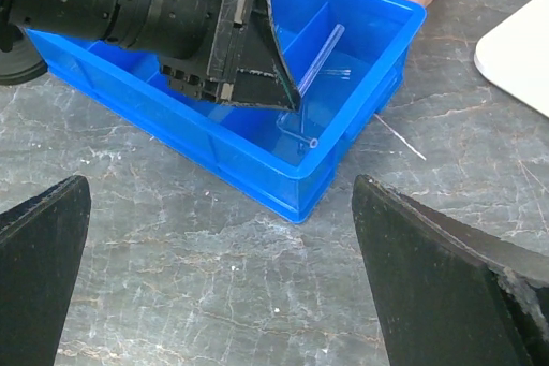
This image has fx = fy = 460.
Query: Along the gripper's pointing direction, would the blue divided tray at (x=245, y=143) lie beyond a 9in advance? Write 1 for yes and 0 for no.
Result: 0
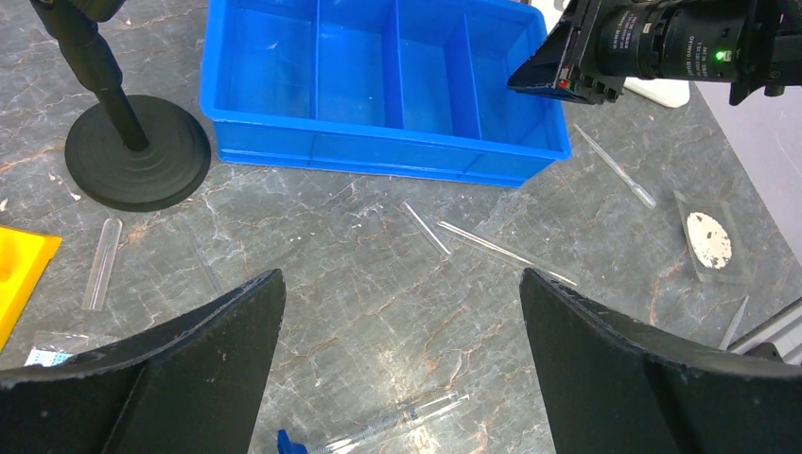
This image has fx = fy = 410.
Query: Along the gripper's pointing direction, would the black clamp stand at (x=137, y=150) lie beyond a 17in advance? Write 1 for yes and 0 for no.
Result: 0
